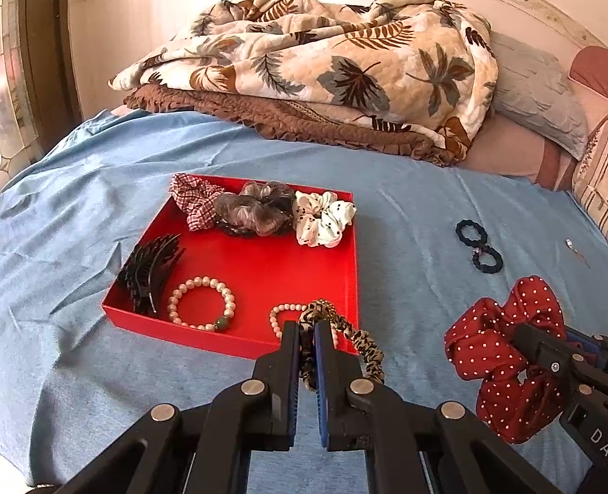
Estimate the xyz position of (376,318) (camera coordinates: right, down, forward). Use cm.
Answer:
(7.4, 7.4, 28.9)

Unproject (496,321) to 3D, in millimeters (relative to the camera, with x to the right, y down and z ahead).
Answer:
(110, 42, 137)

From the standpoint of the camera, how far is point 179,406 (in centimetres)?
19.7

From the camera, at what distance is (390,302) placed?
30.6cm

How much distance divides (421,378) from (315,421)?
108 millimetres

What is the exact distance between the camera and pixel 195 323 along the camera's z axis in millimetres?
258

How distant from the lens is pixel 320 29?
52.1 cm

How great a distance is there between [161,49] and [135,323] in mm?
772

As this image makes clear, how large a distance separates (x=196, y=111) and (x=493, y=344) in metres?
0.707

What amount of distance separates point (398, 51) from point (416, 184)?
0.907 ft

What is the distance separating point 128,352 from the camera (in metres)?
0.224

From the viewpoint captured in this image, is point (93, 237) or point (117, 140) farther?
point (117, 140)

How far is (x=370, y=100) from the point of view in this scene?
1.653ft

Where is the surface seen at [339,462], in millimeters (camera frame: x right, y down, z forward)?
(27, 166, 179)

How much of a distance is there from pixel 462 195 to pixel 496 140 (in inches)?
9.81

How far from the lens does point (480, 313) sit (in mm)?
140

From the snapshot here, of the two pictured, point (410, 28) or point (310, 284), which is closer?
point (310, 284)

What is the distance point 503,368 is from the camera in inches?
4.64

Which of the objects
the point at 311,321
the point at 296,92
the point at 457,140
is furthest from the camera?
the point at 457,140

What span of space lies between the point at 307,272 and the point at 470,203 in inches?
14.10

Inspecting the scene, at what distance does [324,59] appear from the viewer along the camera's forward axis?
485mm

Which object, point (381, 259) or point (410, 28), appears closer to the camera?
point (381, 259)

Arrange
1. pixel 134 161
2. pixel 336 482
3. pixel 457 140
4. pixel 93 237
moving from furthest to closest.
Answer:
pixel 457 140, pixel 134 161, pixel 93 237, pixel 336 482
